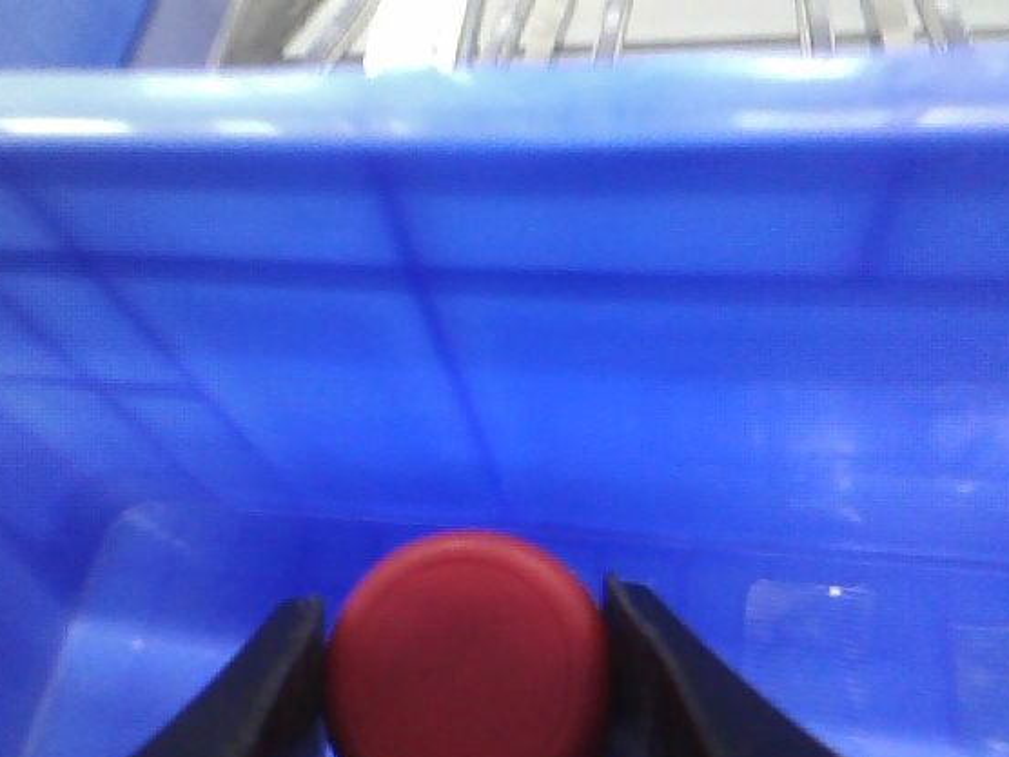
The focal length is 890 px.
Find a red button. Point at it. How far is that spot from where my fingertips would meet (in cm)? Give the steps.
Where the fingertips would meet: at (464, 658), depth ≈ 11.7 cm
Red button: at (470, 654), depth ≈ 11.0 cm
Ahead = object depth - fingertip depth = 11.0 - 11.7 = -0.7 cm
Right of the fingertips ≈ 0.1 cm
Down from the fingertips ≈ -0.3 cm
Total distance = √(ahead² + right² + down²) = √((-0.7)² + 0.1² + (-0.3)²) = 0.8 cm
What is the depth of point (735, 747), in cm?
7.7
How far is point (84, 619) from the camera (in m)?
0.27
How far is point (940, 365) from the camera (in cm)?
15.0
